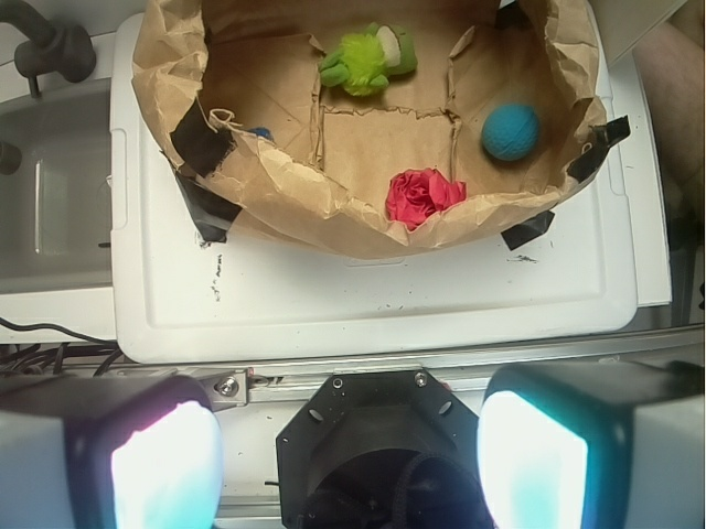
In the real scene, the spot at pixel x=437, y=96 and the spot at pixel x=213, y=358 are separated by twenty-seven centimetres, point to point.
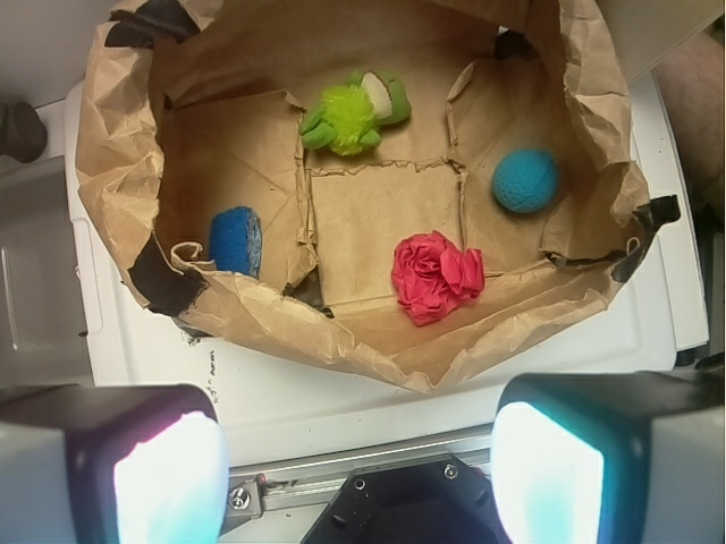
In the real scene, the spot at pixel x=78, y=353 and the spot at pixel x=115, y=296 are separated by ten centimetres, point to point.
